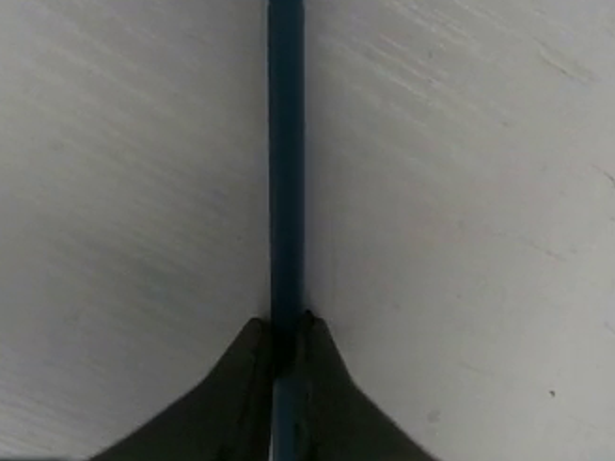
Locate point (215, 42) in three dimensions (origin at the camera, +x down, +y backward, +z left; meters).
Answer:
(-0.030, -0.119, 0.015)

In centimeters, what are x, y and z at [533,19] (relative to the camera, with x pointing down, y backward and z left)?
(-3.3, -11.5, -3.5)

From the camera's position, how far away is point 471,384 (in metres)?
0.153

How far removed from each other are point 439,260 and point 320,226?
23 mm

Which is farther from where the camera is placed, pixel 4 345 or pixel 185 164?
pixel 4 345

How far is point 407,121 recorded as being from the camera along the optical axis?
125 mm

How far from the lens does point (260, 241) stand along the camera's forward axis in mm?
137

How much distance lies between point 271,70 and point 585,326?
79 millimetres

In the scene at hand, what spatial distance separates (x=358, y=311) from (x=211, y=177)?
39 mm

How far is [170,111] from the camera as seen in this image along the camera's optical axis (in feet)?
0.411

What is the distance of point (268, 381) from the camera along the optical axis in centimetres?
12.1

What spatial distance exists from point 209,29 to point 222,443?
66mm

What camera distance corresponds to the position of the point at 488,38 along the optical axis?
0.117 m

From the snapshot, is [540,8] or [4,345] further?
[4,345]

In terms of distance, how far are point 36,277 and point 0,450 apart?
0.168 feet

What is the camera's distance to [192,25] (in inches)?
4.64

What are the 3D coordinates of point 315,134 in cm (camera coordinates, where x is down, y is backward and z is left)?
(-1.6, -12.6, -0.1)

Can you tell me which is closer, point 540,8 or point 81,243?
point 540,8

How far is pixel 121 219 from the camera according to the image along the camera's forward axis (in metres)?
0.136

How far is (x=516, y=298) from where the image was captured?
142mm
